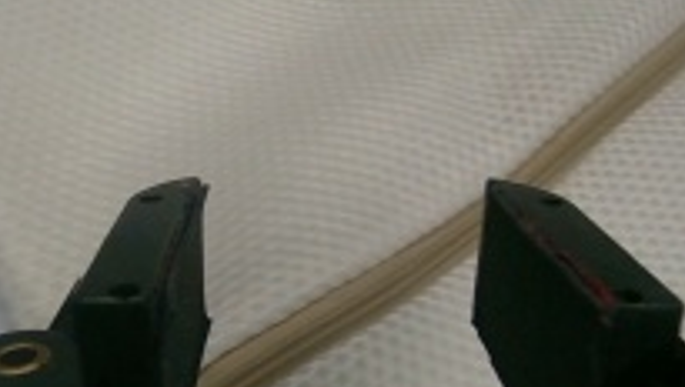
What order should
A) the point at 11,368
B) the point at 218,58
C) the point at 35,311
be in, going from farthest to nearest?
the point at 218,58 → the point at 35,311 → the point at 11,368

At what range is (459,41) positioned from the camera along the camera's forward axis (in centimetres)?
21.7

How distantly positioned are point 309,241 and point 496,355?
0.234 ft

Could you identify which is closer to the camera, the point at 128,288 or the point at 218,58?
the point at 128,288

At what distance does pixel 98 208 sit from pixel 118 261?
0.305 feet

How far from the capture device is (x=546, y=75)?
0.21m

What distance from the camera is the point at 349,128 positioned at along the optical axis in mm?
189

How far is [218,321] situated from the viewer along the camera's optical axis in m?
0.15

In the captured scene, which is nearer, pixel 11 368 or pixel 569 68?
pixel 11 368

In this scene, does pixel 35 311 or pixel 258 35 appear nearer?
pixel 35 311

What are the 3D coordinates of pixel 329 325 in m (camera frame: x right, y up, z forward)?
(-0.003, -0.028, 0.155)

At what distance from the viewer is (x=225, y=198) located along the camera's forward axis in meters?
0.17

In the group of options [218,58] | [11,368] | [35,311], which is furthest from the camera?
[218,58]

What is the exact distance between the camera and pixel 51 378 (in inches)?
2.54

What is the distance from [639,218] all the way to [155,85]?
0.13 metres

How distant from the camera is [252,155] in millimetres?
182

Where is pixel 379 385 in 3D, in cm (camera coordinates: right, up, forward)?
(0.7, -4.0, 15.3)

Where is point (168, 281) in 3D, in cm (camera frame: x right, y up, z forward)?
(-2.0, -1.0, 8.0)

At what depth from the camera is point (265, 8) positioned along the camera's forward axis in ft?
0.71

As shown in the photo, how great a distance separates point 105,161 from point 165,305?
0.11 m

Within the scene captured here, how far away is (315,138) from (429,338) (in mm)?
58

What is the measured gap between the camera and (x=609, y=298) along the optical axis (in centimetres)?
7.5
